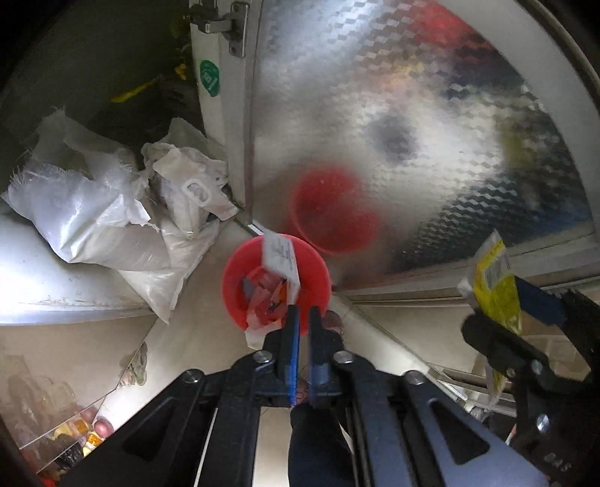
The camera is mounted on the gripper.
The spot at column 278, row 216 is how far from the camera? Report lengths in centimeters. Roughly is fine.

around 47 cm

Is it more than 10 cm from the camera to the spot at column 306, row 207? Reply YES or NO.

YES

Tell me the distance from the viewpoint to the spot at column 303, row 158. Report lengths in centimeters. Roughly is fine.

around 25 cm

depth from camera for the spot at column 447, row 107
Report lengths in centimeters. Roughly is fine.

around 10 cm

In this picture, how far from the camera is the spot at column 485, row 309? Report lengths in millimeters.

around 79 mm

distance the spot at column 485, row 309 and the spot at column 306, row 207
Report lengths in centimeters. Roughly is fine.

around 30 cm

